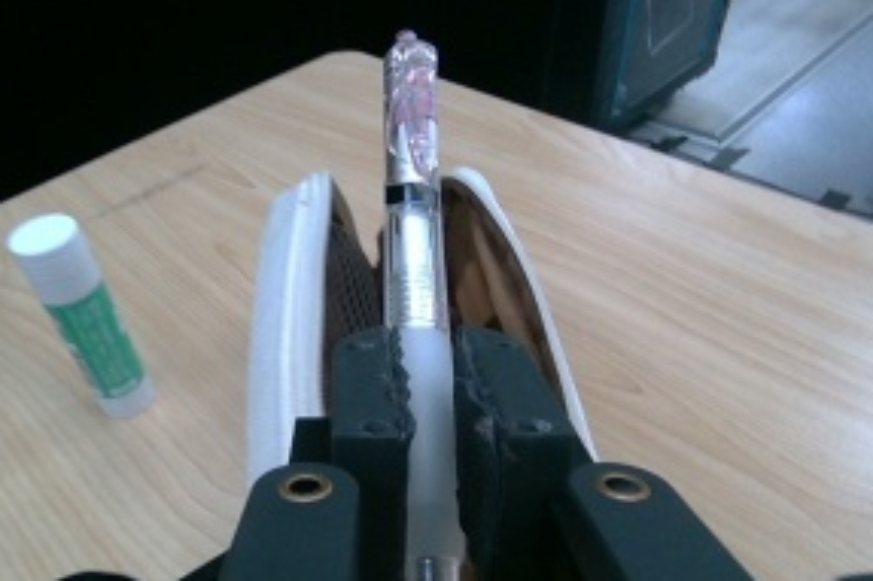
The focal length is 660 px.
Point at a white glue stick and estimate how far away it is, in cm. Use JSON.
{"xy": [50, 250], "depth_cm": 23.8}
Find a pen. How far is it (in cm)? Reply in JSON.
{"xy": [436, 539], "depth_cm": 9.1}
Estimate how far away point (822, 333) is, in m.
0.303
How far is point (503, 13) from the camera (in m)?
1.305
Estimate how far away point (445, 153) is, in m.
0.444
